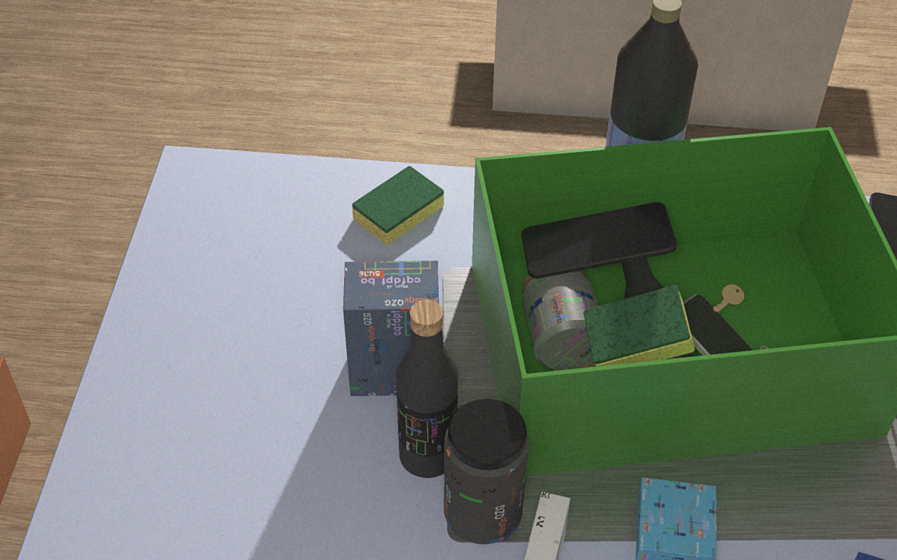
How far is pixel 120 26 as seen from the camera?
329.6cm

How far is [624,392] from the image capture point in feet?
4.055

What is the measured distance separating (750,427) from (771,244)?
308mm

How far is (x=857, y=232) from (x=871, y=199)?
0.229 m

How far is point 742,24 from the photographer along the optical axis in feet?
9.279

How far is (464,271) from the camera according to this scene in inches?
59.49

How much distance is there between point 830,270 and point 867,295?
99 mm

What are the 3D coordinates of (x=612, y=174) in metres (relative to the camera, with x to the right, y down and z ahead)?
(0.183, -0.118, 1.434)

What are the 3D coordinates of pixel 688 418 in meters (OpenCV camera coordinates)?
(0.240, 0.139, 1.286)

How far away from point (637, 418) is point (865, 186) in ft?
6.090

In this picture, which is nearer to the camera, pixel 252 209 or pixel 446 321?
pixel 446 321

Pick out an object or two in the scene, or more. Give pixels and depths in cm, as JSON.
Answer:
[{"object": "sponge", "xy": [639, 328], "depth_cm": 126.1}]

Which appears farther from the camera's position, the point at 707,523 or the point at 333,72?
the point at 333,72

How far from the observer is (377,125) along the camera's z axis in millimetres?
3053

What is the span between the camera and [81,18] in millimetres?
3316

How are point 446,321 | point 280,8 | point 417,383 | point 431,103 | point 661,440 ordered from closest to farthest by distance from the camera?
point 417,383
point 661,440
point 446,321
point 431,103
point 280,8

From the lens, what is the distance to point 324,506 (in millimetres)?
1302

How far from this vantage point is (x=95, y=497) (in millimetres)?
1307
